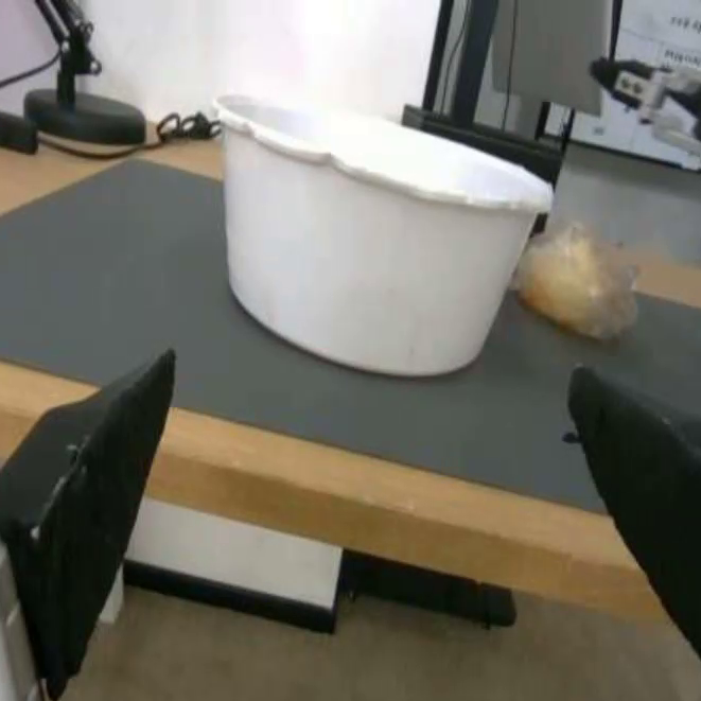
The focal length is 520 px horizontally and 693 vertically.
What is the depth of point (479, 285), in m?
0.31
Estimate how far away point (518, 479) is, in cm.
26.7
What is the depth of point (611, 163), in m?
2.77
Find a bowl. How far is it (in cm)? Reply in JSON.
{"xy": [373, 233], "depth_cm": 27.3}
